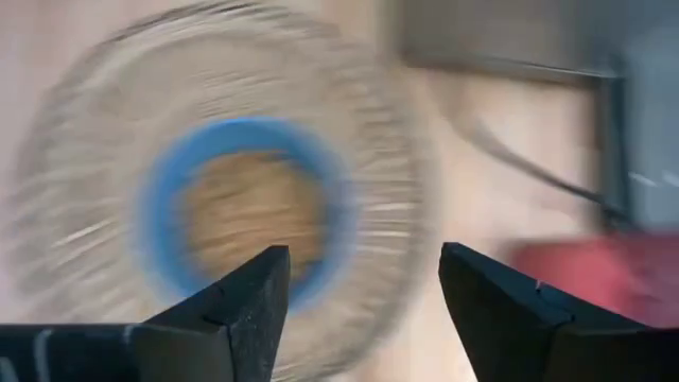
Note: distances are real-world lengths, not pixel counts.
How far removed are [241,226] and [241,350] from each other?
219 mm

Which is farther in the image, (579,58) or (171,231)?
(579,58)

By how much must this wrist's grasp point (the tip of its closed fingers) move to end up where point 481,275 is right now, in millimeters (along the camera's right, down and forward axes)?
(23, 1, -29)

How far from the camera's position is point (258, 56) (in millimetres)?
343

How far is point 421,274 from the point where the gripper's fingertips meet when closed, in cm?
26.0

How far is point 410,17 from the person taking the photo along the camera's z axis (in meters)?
0.309

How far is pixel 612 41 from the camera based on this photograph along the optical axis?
0.319 metres

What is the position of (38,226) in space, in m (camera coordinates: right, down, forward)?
(-0.256, 0.029, 0.293)

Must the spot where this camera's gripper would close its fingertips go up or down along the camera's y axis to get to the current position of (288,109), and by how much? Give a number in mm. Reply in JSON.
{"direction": "up", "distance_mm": 101}

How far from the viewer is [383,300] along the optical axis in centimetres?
33.5

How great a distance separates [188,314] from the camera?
61mm

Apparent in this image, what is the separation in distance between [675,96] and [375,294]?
1.384ft

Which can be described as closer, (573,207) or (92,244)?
(92,244)

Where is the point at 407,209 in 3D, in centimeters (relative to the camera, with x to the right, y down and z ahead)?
(7.2, 1.7, 35.1)

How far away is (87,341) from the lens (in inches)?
1.34

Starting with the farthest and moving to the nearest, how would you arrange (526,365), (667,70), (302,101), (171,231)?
(667,70) > (302,101) > (171,231) > (526,365)

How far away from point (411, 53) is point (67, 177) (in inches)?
13.48

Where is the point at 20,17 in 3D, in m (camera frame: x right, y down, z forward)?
(-0.288, -0.160, 0.313)

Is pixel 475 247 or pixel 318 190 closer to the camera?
pixel 318 190

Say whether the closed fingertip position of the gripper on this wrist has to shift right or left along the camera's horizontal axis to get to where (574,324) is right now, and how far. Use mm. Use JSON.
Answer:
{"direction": "right", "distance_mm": 30}

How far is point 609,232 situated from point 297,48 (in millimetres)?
399

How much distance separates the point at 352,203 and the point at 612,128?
12.40 inches

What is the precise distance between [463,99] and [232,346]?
378 mm

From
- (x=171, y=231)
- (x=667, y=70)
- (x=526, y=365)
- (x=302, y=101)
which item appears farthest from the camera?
(x=667, y=70)

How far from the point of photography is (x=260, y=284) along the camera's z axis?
0.246 feet

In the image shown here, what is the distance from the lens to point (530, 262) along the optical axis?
0.327m

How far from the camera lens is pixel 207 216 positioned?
277 millimetres
